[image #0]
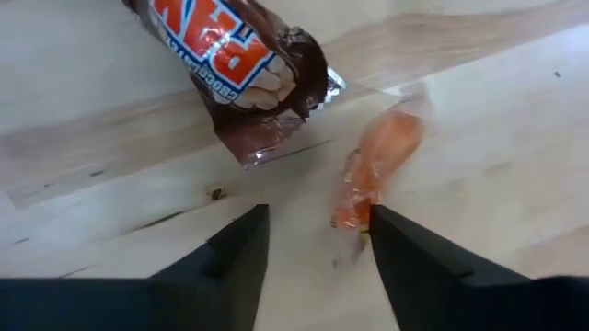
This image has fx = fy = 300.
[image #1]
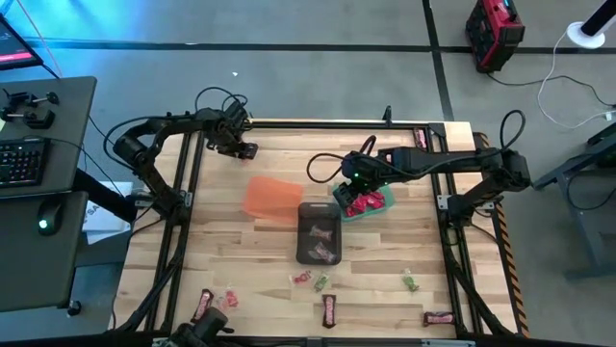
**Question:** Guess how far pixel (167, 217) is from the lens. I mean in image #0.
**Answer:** 0.110 m.

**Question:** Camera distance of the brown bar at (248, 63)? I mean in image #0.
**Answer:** 0.072 m.

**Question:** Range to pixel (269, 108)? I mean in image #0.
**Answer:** 0.080 m.

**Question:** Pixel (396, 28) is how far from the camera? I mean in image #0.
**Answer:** 0.101 m.

